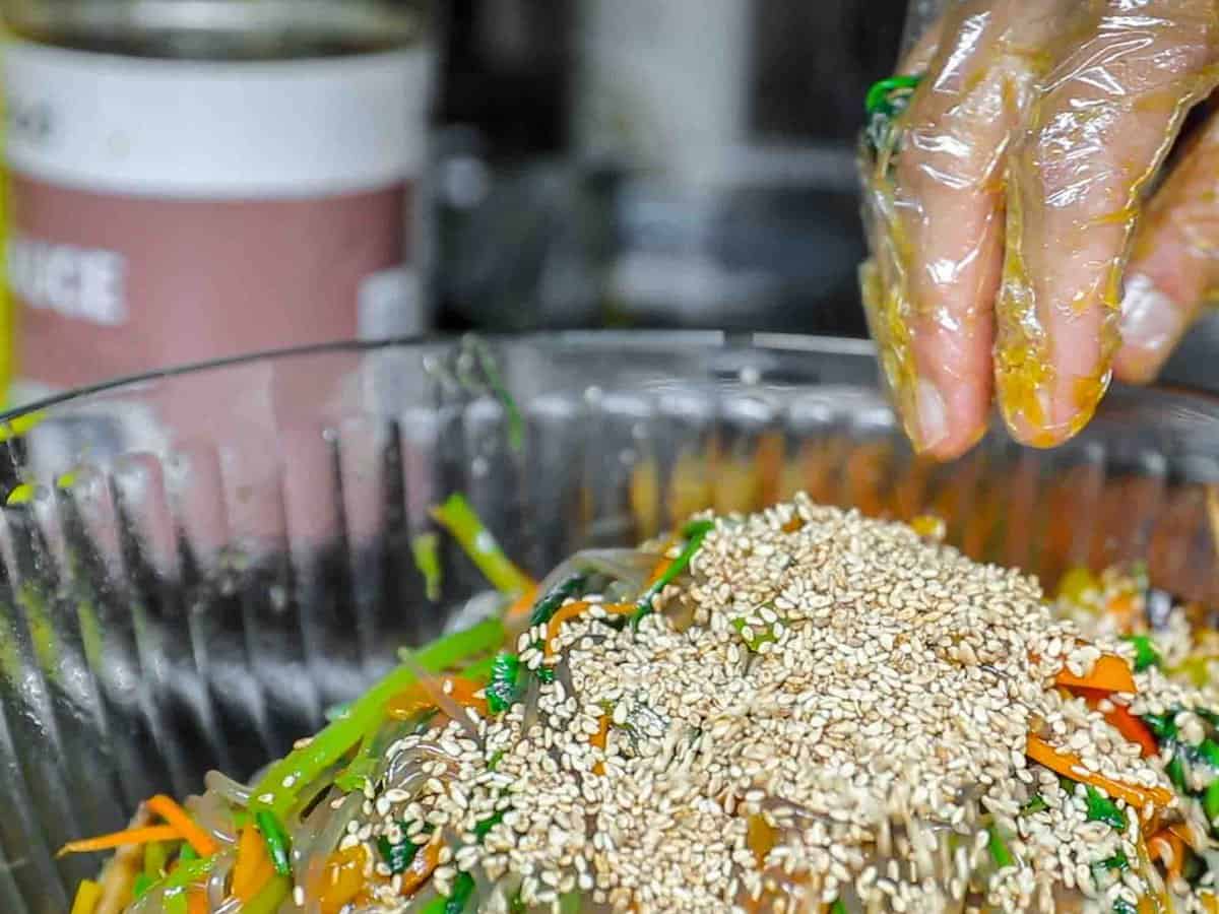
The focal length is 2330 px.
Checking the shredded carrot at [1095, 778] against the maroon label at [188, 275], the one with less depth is the shredded carrot.
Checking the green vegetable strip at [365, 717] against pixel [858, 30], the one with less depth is the green vegetable strip at [365, 717].
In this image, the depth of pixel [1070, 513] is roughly 505mm.
